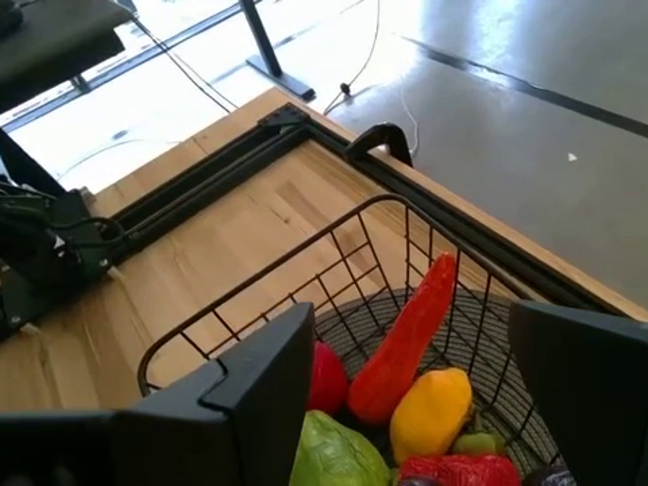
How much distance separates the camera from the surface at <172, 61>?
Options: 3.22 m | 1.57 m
3.22 m
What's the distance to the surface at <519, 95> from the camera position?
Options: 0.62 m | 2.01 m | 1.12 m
2.01 m
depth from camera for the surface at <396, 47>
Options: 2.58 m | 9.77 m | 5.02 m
2.58 m
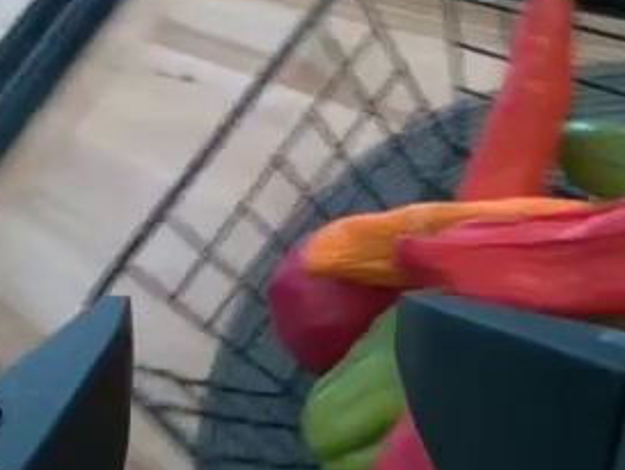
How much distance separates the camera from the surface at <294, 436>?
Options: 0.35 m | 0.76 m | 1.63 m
0.35 m
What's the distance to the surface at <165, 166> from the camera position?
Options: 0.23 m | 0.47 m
0.47 m
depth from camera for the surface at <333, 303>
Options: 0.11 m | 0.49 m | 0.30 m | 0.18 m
0.30 m
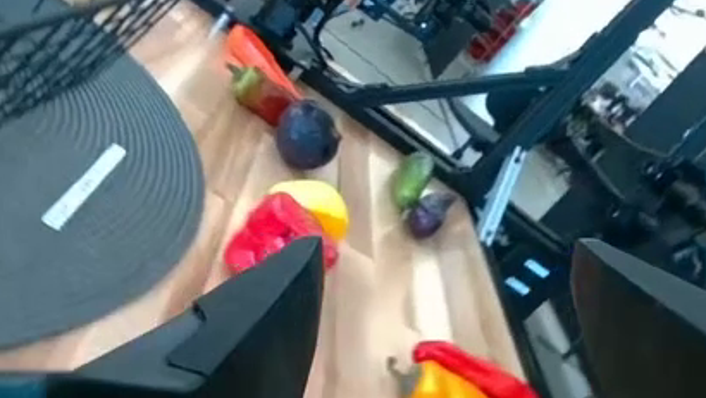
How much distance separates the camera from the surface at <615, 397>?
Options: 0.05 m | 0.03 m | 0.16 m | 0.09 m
0.09 m
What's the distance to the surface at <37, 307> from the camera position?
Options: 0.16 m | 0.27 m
0.27 m
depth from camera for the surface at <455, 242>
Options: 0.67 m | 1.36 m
0.67 m
